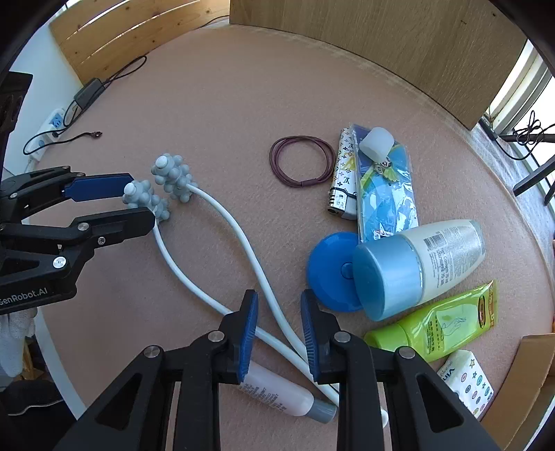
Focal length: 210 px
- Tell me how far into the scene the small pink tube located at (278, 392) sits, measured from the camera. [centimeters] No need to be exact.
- 10 cm
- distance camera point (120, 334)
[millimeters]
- 124 mm
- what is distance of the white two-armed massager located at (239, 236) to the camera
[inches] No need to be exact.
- 5 in
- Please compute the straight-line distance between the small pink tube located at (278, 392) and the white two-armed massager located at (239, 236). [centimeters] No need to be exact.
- 10 cm
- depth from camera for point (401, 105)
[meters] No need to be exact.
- 0.19 m
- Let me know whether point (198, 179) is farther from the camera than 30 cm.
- no
